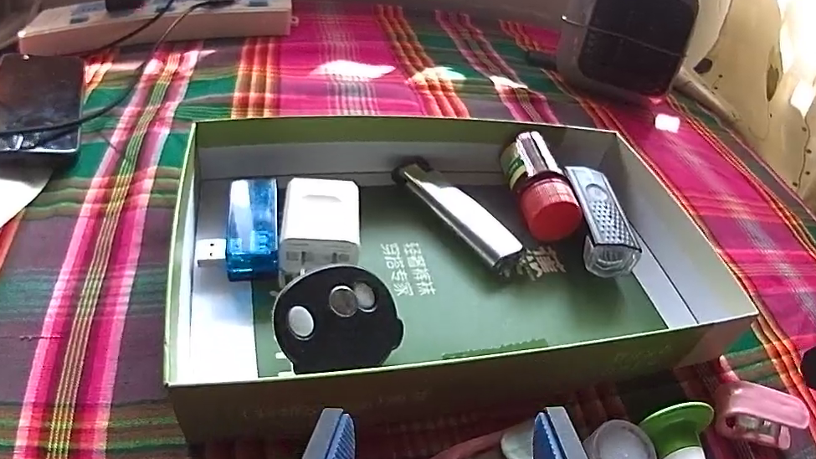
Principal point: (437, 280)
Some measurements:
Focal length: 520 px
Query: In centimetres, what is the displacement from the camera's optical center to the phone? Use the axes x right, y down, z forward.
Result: [-26.4, -12.8, 24.1]
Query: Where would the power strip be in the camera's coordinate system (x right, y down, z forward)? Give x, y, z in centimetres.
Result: [-14.7, -23.0, 36.7]
